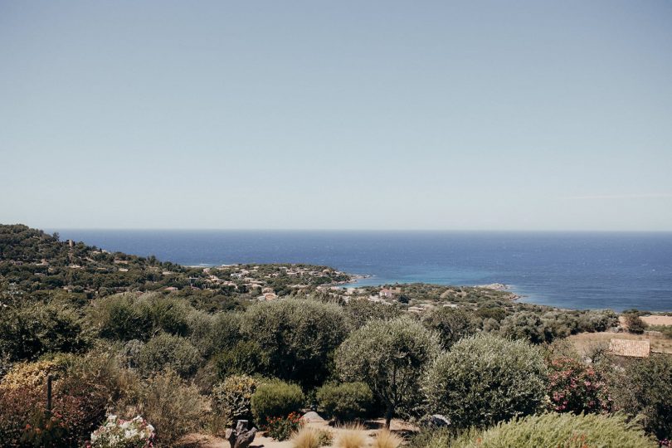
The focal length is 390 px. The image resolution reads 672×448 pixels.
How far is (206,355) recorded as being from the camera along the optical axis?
22500 mm

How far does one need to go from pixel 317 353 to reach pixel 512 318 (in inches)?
1038

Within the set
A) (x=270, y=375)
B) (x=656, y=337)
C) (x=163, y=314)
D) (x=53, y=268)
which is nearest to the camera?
(x=270, y=375)

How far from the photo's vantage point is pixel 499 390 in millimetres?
10938

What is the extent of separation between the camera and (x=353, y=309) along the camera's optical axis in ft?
102

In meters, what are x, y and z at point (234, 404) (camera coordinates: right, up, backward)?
(-3.98, -7.07, -15.35)

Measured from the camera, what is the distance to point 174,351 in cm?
1769

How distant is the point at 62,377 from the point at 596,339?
3968cm

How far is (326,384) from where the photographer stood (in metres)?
17.9

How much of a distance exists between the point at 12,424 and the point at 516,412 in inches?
494

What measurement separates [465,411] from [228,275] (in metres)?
69.6

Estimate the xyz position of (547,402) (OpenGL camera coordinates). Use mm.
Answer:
(6700, -5673, -12438)

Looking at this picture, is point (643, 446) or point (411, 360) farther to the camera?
point (411, 360)

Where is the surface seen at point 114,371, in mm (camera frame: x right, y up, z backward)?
(-7065, -4705, -12523)

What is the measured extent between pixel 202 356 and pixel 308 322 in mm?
6452

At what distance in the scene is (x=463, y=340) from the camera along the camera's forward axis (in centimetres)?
1280

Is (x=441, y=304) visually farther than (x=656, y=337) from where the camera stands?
Yes

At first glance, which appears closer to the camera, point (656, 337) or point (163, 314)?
point (163, 314)

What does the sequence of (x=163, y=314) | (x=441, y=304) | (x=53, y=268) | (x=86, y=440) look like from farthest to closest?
(x=441, y=304), (x=53, y=268), (x=163, y=314), (x=86, y=440)

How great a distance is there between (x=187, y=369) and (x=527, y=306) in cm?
5846

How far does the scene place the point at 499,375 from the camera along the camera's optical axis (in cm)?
1120

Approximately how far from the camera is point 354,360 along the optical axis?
15.3m

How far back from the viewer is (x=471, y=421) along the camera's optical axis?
1099 cm
